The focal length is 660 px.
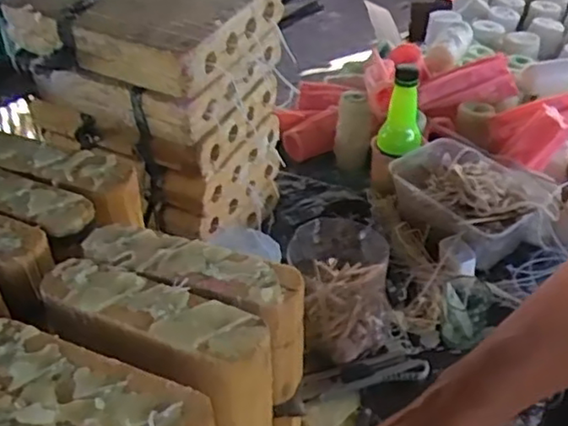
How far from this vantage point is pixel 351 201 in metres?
0.839

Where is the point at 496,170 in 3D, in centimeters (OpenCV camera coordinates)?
(25.6, -5.1, 77.9)

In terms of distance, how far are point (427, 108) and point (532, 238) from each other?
11.36 inches

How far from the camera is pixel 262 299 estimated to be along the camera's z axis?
0.438 meters

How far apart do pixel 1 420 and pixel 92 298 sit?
9.9cm

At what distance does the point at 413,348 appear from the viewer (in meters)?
0.671

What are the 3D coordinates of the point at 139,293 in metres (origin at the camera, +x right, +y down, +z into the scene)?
(-0.097, 0.054, 0.447)

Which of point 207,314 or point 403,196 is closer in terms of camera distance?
point 207,314

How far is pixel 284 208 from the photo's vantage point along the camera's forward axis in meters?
0.860

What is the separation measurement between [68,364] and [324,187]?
0.539 meters

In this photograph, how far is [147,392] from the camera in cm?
37.8

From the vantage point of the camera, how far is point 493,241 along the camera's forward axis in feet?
2.367

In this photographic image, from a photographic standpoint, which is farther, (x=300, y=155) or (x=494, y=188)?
(x=300, y=155)

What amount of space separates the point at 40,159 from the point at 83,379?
0.259m

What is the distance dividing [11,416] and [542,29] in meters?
1.135

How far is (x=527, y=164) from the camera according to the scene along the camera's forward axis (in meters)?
0.811

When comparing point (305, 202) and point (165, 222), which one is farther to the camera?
point (305, 202)

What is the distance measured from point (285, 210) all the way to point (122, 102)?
10.85 inches

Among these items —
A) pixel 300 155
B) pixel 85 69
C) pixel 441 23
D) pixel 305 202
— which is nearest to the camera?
pixel 85 69

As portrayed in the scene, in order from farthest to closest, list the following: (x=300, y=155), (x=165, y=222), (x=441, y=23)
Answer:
(x=441, y=23) → (x=300, y=155) → (x=165, y=222)

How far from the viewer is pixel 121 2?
26.26 inches

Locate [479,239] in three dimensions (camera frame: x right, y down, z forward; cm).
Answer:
(21.7, 3.0, 71.5)

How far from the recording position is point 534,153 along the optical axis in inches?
31.64
